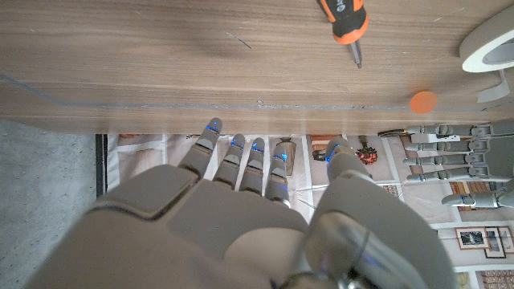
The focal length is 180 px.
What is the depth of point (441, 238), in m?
0.657
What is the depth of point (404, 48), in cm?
25.0
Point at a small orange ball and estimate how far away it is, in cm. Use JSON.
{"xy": [423, 101], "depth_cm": 37.5}
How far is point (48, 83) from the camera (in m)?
0.302
